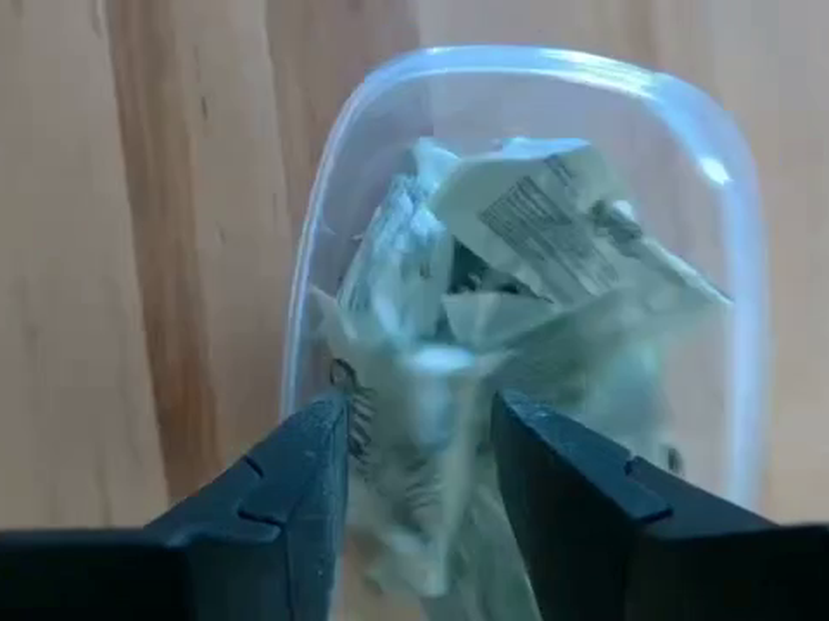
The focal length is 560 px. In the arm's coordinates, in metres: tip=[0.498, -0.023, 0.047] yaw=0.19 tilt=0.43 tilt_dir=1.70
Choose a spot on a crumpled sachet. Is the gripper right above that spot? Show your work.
Crumpled sachet: at (420, 452)
Spot straight below the gripper: (422, 404)
Gap right in the image ≈ -0.001 m
Gap up in the image ≈ -0.010 m
Image right, in the arm's axes = (cos(yaw), sin(yaw)) = (cos(0.19), sin(0.19)) = (0.982, 0.189)
Image up, in the arm's axes = (-sin(yaw), cos(yaw)) = (-0.189, 0.982)
Move = gap right × image right + gap up × image up = -0.001 × (0.982, 0.189) + (-0.010) × (-0.189, 0.982) = (0.001, -0.010) m
New position = tip + move = (0.498, -0.023) + (0.001, -0.010) = (0.499, -0.033) m
Distance to move = √(0.001² + (-0.010)²) = 0.010 m
Lined up (within 0.02 m)? 0.010 < 0.02, so yes
